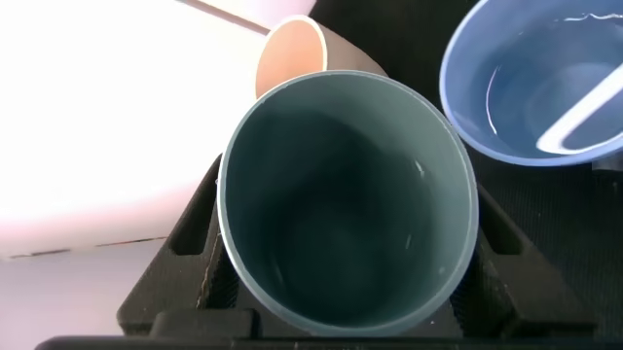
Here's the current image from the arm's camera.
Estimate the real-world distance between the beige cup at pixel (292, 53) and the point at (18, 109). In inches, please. Approximately 10.8 in
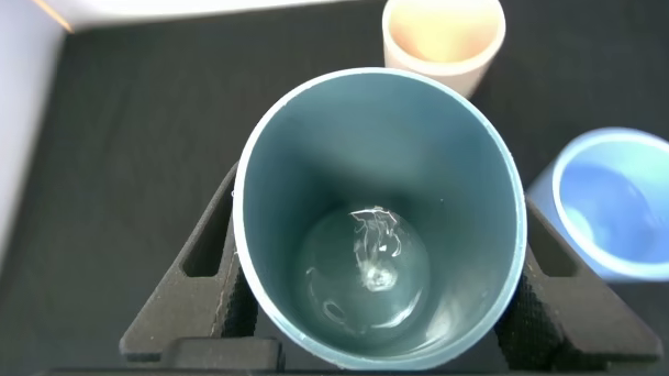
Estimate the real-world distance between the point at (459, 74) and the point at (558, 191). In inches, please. Approximately 3.6 in
